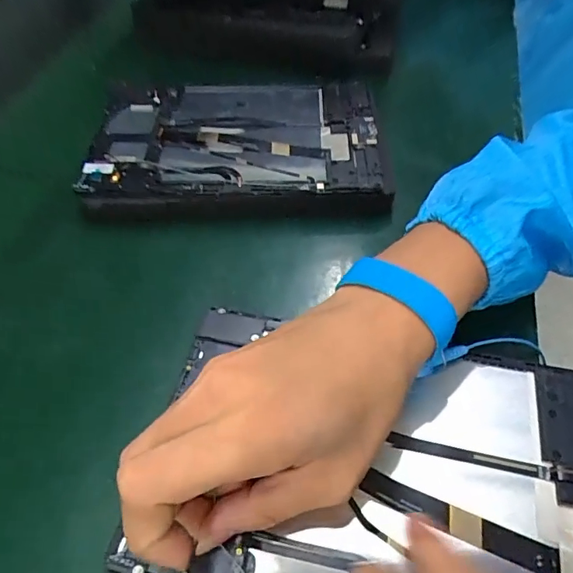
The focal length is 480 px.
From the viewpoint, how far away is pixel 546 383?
0.864 feet

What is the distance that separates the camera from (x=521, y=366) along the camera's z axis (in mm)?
275

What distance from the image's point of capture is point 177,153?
0.391m

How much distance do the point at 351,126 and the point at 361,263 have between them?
0.205 meters

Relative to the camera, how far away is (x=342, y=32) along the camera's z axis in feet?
1.608

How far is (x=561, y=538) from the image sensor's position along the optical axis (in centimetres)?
22.3

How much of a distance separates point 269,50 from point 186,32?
0.352 feet

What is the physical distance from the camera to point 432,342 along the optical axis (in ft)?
0.750

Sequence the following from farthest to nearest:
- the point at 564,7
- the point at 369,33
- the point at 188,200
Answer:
the point at 564,7, the point at 369,33, the point at 188,200

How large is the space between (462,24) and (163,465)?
732 millimetres

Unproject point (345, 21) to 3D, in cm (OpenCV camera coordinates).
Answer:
(6.0, -27.1, 48.6)

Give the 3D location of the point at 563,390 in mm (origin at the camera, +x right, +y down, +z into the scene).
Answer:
(152, 57, 261)

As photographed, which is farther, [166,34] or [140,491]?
[166,34]

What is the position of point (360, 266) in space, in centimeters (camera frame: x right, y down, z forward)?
(3.9, -1.0, 25.1)

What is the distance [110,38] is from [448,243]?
0.534 metres

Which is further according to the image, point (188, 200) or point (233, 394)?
point (188, 200)

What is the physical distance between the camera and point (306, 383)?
19.3 centimetres

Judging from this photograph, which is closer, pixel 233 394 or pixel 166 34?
pixel 233 394

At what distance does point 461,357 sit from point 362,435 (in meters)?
0.101

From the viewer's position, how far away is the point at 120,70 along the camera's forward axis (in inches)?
25.33

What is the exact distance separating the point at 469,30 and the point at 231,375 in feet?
2.321

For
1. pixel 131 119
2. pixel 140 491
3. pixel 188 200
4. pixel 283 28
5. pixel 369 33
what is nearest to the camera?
pixel 140 491

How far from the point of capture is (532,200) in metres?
0.262
